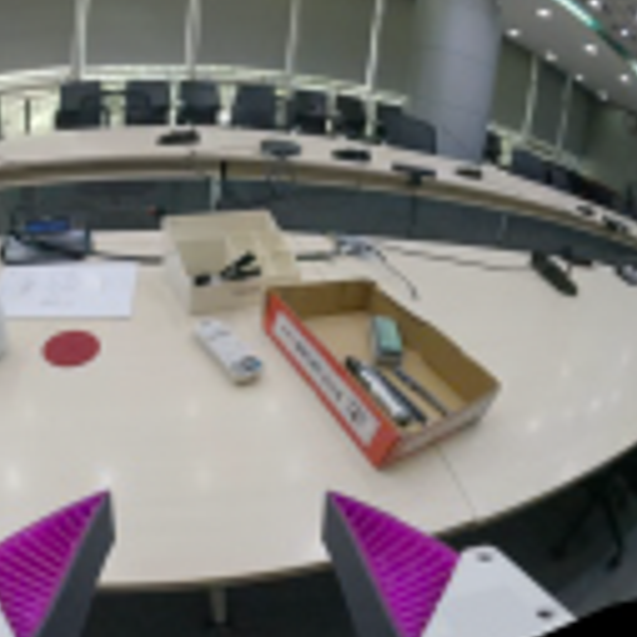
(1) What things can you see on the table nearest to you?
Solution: I can see a red-sided cardboard box with a few items in it, a pale box, a white remote control, a red disc and a sheet of paper.
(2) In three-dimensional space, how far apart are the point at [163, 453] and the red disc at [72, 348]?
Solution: ~0.8 ft.
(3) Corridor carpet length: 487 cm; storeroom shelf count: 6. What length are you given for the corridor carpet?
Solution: The corridor carpet is given as 487 cm long.
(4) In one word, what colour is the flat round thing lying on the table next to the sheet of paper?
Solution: Red
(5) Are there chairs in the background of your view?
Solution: Yes, there is a row of dark chairs behind the far table.
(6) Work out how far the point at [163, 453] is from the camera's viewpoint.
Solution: ~1.5 ft.
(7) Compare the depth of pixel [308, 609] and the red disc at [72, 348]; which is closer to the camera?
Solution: The red disc at [72, 348].
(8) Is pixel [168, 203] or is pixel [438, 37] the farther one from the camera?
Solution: Pixel [438, 37].
